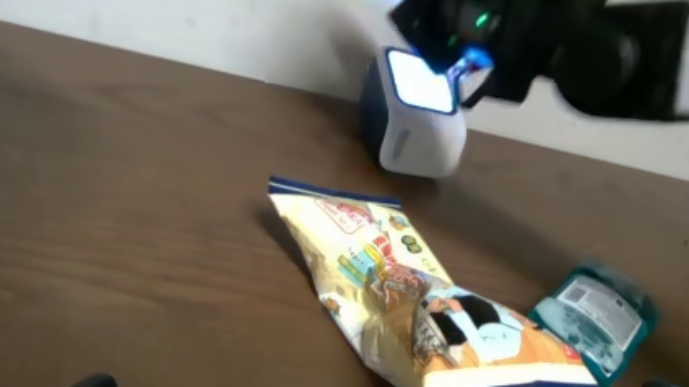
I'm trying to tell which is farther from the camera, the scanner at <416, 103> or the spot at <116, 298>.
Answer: The scanner at <416, 103>
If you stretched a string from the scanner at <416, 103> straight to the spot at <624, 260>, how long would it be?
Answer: ~27.3 centimeters
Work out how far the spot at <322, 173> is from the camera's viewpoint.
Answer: ~47.9 centimeters
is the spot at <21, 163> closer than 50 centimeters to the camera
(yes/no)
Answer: Yes
